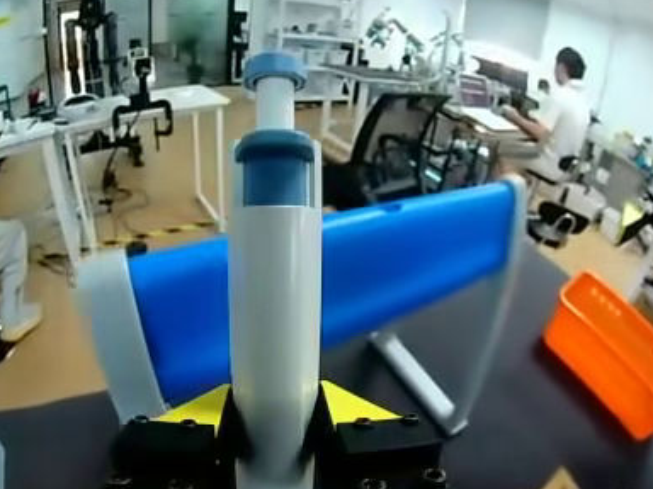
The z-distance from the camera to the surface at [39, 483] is 0.2m.
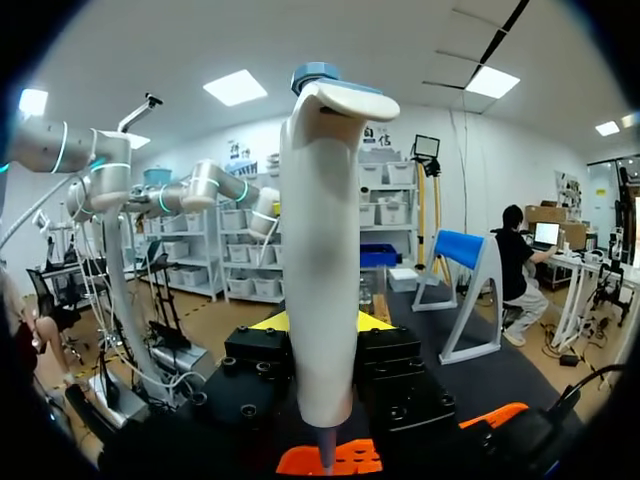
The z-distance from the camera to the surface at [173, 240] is 3.0m.
